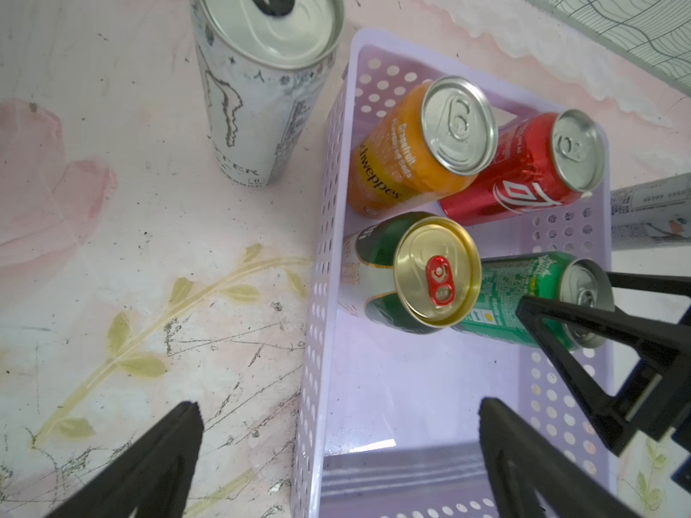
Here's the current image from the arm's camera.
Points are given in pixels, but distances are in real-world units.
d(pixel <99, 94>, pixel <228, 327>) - 18.3 cm
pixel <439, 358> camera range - 28.6 cm
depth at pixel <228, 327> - 22.3 cm
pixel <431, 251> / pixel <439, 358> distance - 16.8 cm
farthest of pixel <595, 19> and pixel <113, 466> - pixel <595, 19>
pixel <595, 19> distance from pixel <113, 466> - 66.8 cm
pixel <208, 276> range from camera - 22.0 cm
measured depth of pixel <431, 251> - 15.4 cm
